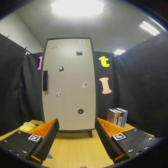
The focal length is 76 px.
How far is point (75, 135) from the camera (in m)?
0.536
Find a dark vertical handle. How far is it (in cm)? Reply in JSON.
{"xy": [45, 80], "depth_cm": 44.8}
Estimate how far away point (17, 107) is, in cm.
100.6
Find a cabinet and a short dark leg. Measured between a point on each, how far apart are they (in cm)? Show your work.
Cabinet: pixel (69, 84), depth ≈ 47.3 cm
Short dark leg: pixel (90, 133), depth ≈ 54.6 cm
Offset across the image ≈ 51.6 cm
Depth offset = 54.6 − 47.3 = 7.3 cm
Straight-line distance = √(offset across the image² + depth offset²) = √(51.6² + 7.3²) = 52.1 cm
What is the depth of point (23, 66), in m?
1.202
